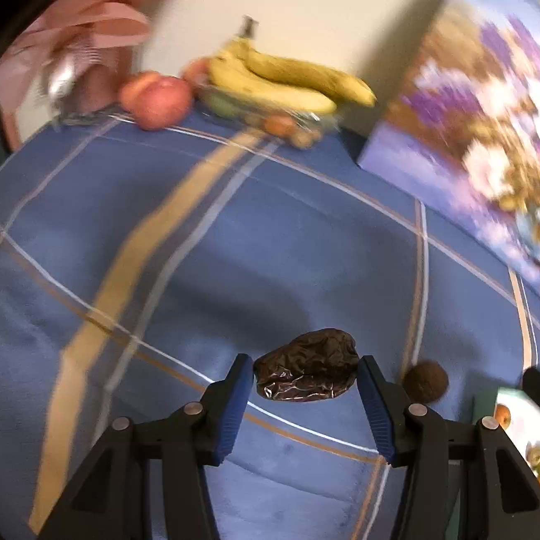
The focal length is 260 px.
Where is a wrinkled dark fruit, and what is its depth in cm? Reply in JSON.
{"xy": [307, 371], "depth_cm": 11.1}
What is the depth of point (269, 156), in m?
0.25
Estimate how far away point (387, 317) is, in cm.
19.9
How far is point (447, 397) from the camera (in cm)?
18.5
